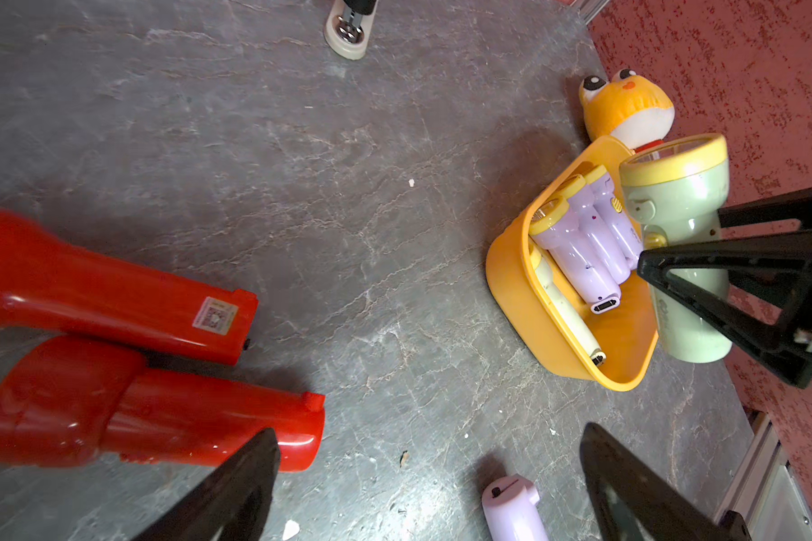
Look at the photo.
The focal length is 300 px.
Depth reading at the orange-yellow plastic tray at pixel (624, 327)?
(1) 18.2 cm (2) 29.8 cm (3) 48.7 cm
(2) 29.8 cm
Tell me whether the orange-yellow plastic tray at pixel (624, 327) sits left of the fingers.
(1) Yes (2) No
(2) No
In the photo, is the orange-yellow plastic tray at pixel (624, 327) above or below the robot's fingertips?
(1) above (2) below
(1) above
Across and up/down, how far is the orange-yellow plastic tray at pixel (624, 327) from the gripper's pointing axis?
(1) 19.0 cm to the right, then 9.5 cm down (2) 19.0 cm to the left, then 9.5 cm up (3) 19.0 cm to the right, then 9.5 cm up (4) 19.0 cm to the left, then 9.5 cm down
(1) 19.0 cm to the right, then 9.5 cm down
